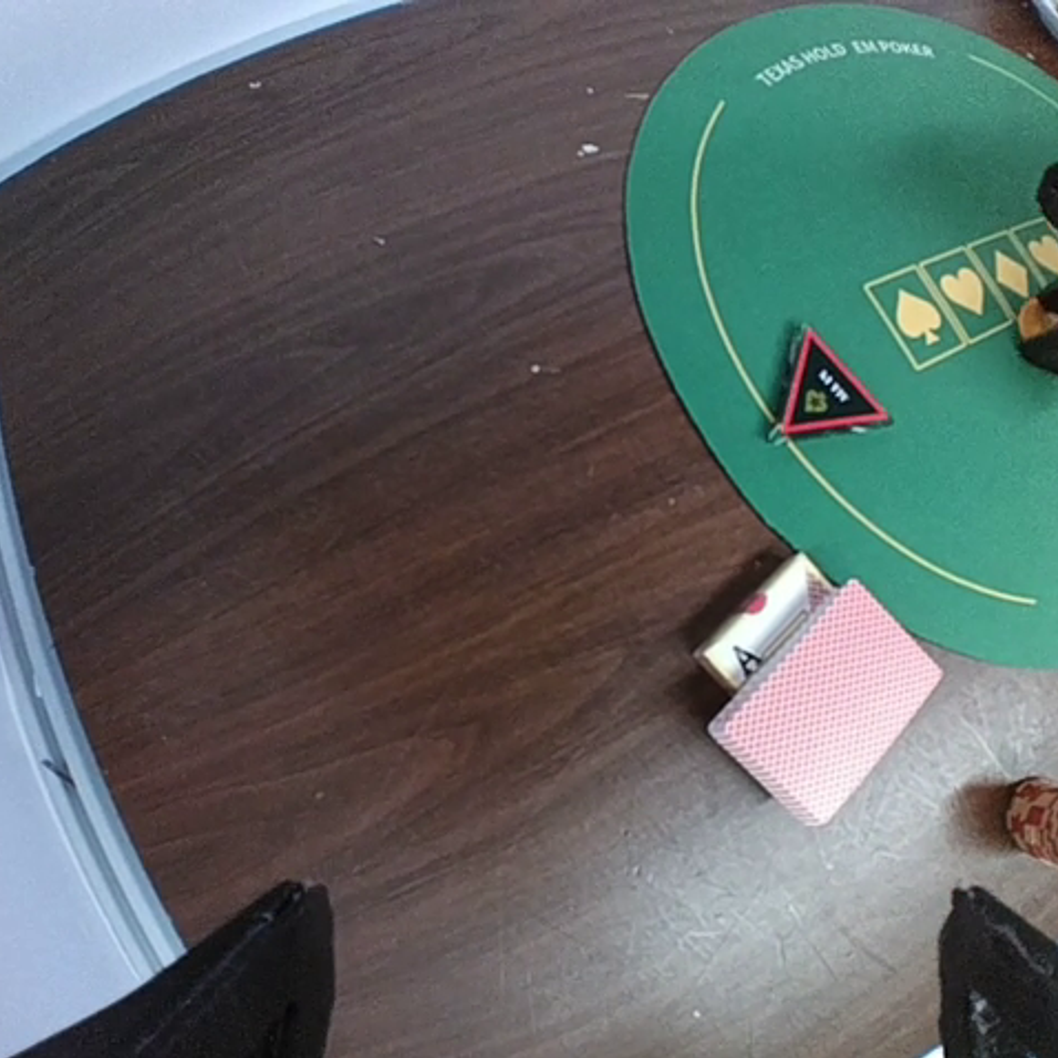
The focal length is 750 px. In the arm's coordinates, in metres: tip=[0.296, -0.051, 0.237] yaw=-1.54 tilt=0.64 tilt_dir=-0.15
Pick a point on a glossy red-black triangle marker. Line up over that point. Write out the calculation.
Glossy red-black triangle marker: at (828, 399)
Going straight down, the gripper lands at: (562, 780)
Gap right in the picture ≈ 0.128 m
Gap up in the picture ≈ 0.180 m
Picture right, in the arm's axes = (cos(yaw), sin(yaw)) = (cos(-1.54), sin(-1.54)) = (0.031, -1.000)
Picture up, in the arm's axes = (-sin(yaw), cos(yaw)) = (1.000, 0.031)
Move = gap right × picture right + gap up × picture up = 0.128 × (0.031, -1.000) + 0.180 × (1.000, 0.031) = (0.184, -0.122) m
Target = tip + move = (0.296, -0.051) + (0.184, -0.122) = (0.480, -0.173) m
Length of the move = √(0.184² + (-0.122)²) = 0.221 m
Lined up before the move (within 0.02 m)? 0.221 ≥ 0.02, so no
